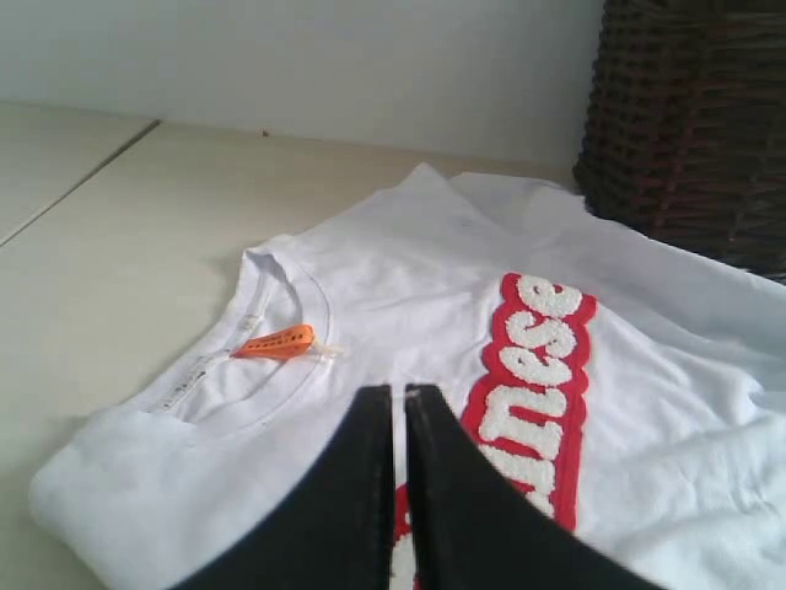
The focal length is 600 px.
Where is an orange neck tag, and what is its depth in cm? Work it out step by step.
Location: (285, 344)
Edge pixels: (242, 357), (314, 336)
Span in pixels = √((314 - 242)² + (357 - 336)²) = 75 px
Actual span ≈ 4.4 cm
Distance = focal length · actual span / span in pixels = 600 · 4.4 / 75 = 35.2 cm
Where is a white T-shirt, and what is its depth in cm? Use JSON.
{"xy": [642, 433], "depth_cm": 31.9}
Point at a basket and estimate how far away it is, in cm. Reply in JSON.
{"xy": [683, 156], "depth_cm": 39.4}
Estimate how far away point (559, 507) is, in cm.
27.9
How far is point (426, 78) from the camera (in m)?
0.59
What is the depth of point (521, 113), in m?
0.60
